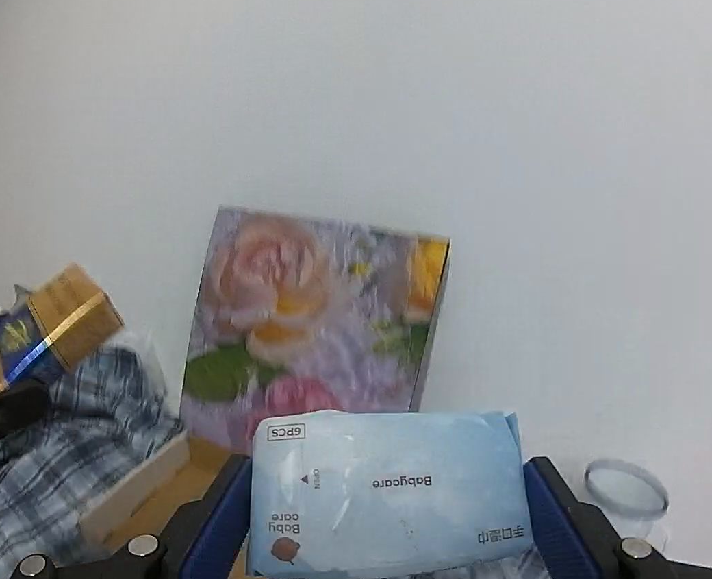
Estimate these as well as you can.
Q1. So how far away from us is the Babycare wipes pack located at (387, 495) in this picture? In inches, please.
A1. Estimated at 3.7 in.

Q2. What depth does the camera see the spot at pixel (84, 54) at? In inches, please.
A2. It's about 22.9 in away.

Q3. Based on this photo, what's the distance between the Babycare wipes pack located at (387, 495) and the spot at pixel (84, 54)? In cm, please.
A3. approx 87.9 cm

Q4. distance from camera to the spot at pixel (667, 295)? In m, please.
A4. Its depth is about 0.392 m.

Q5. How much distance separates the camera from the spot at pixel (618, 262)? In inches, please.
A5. 16.0 in from the camera.

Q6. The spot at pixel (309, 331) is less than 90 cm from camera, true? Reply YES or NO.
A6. YES.

